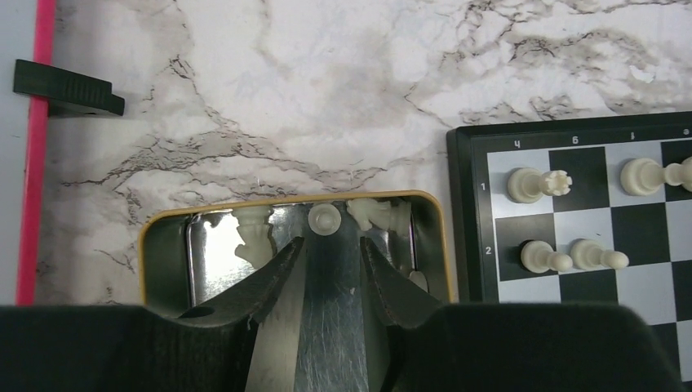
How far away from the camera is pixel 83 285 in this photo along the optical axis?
0.563 feet

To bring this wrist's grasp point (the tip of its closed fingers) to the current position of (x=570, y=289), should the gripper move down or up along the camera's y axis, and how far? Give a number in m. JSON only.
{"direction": "down", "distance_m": 0.027}

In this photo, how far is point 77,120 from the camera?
17.2 cm

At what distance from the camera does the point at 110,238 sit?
0.17 m

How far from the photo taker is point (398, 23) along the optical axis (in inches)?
7.43

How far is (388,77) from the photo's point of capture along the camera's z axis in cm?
18.8

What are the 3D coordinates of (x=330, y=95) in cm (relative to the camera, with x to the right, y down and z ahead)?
(-1.0, -5.4, 18.5)

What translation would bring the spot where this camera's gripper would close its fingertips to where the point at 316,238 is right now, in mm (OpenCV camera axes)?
(-10, 1, 33)

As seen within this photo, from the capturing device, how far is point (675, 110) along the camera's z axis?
204 mm

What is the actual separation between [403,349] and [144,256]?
116mm

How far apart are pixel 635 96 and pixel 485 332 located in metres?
0.24

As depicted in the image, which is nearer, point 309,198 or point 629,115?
point 309,198

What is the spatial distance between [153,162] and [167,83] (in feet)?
0.13

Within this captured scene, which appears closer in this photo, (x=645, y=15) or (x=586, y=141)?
(x=586, y=141)

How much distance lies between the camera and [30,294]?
0.15 meters

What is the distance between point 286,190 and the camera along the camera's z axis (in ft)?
0.60

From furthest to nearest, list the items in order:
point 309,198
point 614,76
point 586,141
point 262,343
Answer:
point 614,76 > point 586,141 > point 309,198 > point 262,343

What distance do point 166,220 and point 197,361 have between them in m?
0.11

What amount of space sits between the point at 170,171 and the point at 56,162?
0.05 metres

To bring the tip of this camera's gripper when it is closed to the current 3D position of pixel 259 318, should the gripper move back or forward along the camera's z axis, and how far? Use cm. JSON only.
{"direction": "back", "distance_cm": 7.9}

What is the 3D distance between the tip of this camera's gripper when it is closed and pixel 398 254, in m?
0.05

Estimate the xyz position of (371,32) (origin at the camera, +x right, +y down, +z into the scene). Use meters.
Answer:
(0.012, -0.089, 0.187)

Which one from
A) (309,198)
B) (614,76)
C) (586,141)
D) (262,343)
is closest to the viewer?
(262,343)

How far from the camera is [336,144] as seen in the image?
18.5 cm

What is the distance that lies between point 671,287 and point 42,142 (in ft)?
1.01

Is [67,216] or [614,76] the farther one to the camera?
[614,76]

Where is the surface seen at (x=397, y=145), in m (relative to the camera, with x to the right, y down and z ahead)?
(0.025, -0.029, 0.188)
